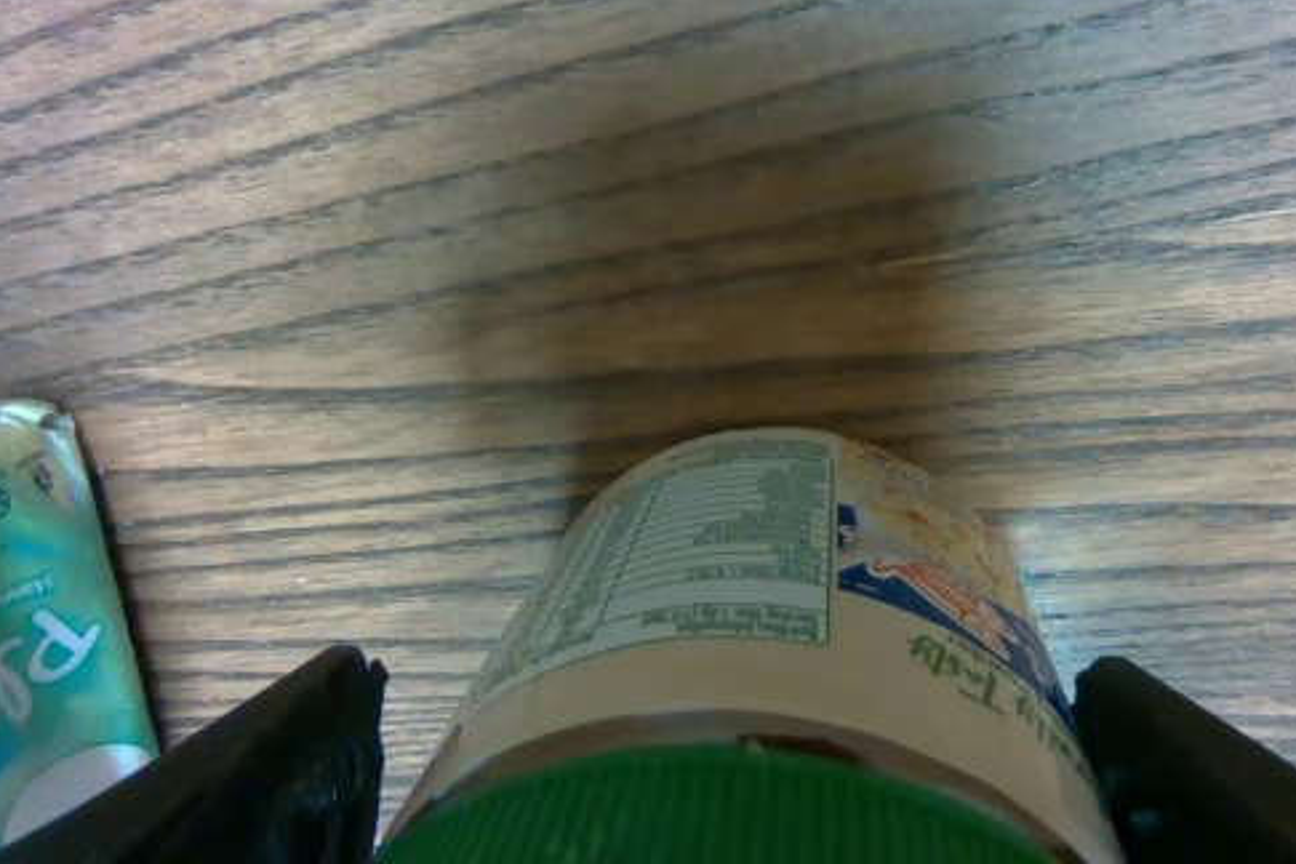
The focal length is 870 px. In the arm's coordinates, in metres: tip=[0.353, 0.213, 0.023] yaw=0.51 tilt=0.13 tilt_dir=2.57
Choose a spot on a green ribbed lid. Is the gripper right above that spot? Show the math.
Green ribbed lid: at (694, 806)
Where the gripper would land: (762, 563)
Error right in the picture ≈ -0.001 m
Error up in the picture ≈ 0.021 m (as if seen from straight overhead; perspective puts the point's pixel below the landing spot)
Picture right, in the arm's axes = (cos(yaw), sin(yaw)) = (cos(0.51), sin(0.51)) = (0.873, 0.488)
Picture up, in the arm's axes = (-sin(yaw), cos(yaw)) = (-0.488, 0.873)
Move = error right · picture right + error up · picture up = -0.001 · (0.873, 0.488) + 0.021 · (-0.488, 0.873) = (-0.011, 0.018) m
Goal = tip + move = (0.353, 0.213) + (-0.011, 0.018) = (0.342, 0.231) m
Distance to move = √((-0.011)² + 0.018²) = 0.021 m
Lined up (within 0.02 m)? 0.021 ≥ 0.02, so no
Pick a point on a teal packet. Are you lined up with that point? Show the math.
Teal packet: at (25, 705)
Where the gripper would land: (762, 563)
Error right in the picture ≈ -0.099 m
Error up in the picture ≈ -0.016 m
Picture right, in the arm's axes = (cos(yaw), sin(yaw)) = (cos(0.51), sin(0.51)) = (0.873, 0.488)
Picture up, in the arm's axes = (-sin(yaw), cos(yaw)) = (-0.488, 0.873)
Move = error right · picture right + error up · picture up = -0.099 · (0.873, 0.488) + (-0.016) · (-0.488, 0.873) = (-0.079, -0.062) m
Goal = tip + move = (0.353, 0.213) + (-0.079, -0.062) = (0.274, 0.151) m
Distance to move = √((-0.079)² + (-0.062)²) = 0.100 m
Lined up (within 0.02 m)? 0.100 ≥ 0.02, so no
